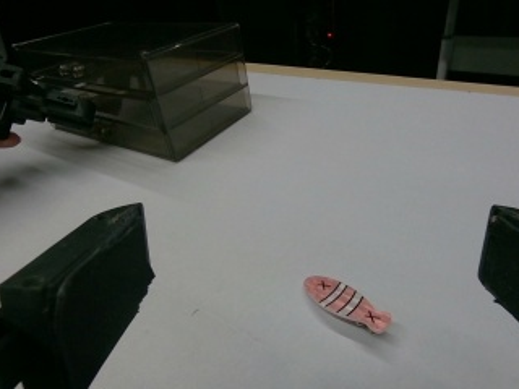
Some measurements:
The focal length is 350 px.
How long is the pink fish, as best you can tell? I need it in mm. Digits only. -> 53
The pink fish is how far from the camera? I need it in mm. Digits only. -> 191
